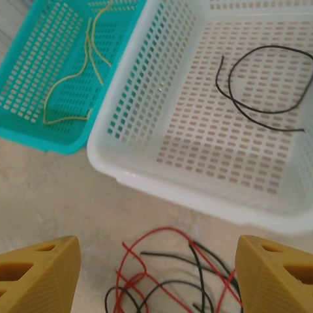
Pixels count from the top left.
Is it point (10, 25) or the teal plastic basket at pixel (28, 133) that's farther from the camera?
Point (10, 25).

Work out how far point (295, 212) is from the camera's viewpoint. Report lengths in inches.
8.5 in.

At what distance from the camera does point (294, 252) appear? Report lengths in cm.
7.6 cm.

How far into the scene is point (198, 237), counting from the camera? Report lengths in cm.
33.3 cm.

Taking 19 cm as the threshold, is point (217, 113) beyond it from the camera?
Yes.

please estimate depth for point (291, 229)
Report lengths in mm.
206 mm.

